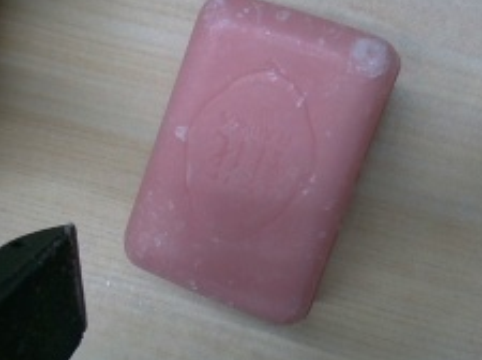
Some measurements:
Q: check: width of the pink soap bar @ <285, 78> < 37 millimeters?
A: No.
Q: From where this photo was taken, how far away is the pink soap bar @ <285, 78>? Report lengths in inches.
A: 4.5 inches from the camera.
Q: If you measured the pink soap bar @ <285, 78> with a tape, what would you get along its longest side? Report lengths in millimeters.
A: I'd guess 75 millimeters.
